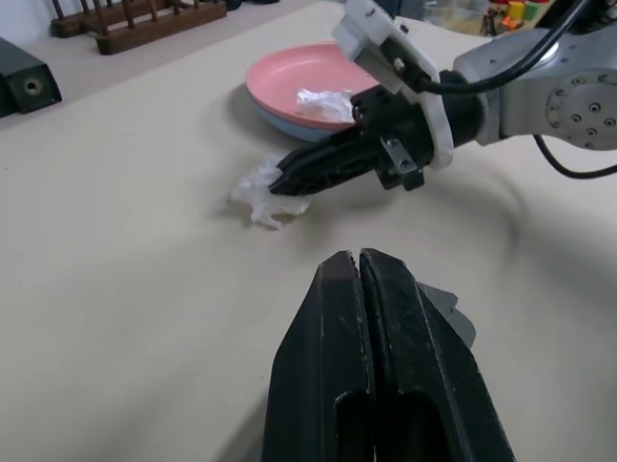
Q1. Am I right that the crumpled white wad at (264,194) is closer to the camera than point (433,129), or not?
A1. no

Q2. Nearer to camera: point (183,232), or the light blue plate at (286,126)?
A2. point (183,232)

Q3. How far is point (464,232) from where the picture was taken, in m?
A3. ~0.290 m

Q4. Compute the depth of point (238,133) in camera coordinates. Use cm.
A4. ~38.1 cm

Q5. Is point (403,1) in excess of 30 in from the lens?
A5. yes

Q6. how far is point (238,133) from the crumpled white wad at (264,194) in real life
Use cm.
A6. ~11.9 cm

